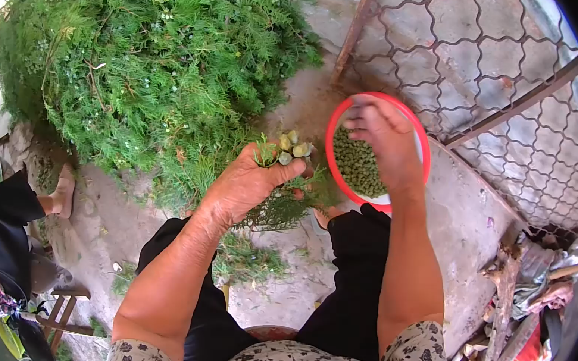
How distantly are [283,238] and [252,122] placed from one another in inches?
15.43

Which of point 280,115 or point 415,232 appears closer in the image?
point 415,232

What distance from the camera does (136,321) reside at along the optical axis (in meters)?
0.184

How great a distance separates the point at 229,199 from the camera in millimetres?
222

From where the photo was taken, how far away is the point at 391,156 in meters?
0.258

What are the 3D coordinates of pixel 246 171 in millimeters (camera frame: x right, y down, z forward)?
(-42, -9, 225)

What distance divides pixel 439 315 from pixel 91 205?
3.520 feet

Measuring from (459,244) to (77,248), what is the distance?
65.49 inches

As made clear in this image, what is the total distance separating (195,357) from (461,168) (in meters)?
1.112

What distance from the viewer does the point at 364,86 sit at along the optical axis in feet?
2.487

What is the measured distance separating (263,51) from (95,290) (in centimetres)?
108.1

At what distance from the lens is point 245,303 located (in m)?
0.685

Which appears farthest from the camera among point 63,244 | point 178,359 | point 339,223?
point 63,244

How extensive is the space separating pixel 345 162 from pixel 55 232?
1.262m

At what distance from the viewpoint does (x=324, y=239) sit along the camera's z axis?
2.404 feet

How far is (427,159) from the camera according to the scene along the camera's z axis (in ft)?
2.183

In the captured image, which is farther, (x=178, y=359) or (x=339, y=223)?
(x=339, y=223)

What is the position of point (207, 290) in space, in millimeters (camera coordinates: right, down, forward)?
(-140, 195, 353)

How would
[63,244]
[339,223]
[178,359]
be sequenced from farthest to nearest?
[63,244], [339,223], [178,359]

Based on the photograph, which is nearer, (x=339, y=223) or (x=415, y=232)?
(x=415, y=232)

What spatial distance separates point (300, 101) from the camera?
756 mm

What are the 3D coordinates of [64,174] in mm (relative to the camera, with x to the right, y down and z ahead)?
(-903, -38, 596)

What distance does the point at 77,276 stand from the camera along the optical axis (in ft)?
1.961
